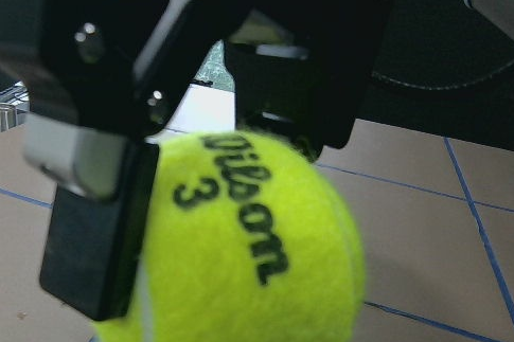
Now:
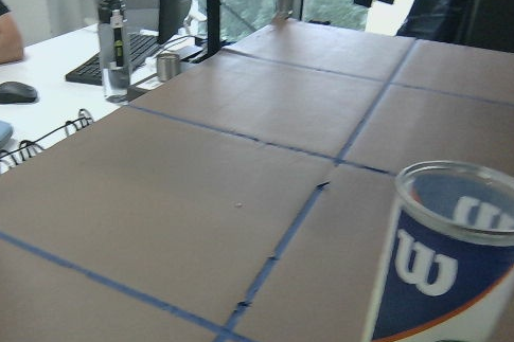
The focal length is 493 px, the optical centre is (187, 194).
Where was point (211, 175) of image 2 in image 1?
[0, 266]
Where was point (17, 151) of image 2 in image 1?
out of view
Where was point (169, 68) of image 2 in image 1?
[1, 120]
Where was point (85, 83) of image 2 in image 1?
out of view
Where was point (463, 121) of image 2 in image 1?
hidden
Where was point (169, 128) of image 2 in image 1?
out of view
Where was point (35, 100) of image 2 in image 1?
out of view
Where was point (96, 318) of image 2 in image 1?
out of view
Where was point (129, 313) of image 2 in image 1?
out of view
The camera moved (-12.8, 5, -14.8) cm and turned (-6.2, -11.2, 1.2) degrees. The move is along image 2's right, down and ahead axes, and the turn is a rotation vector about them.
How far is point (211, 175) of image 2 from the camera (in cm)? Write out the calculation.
Match in image 1: (0, 266)
Lens distortion: small
Without the rotation = (0, 266) rotated by (6.2, 11.2, -1.2) degrees = (106, 212)
Disparity in x = 106 - 211 = -105 px
Pixels from centre = 106 - 187 = -81 px
Depth = (focal length * move right - pixels from centre * move ahead) / disparity = (493 * (-12.8) - (-81) * (-14.8)) / (-105) = (-6310.4 - 1198.8) / (-105) = -7509.2 / (-105) = 71.5 cm
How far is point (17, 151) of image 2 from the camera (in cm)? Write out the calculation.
Match in image 1: out of view, so can't triangulate
Depth ~ 87.9 cm
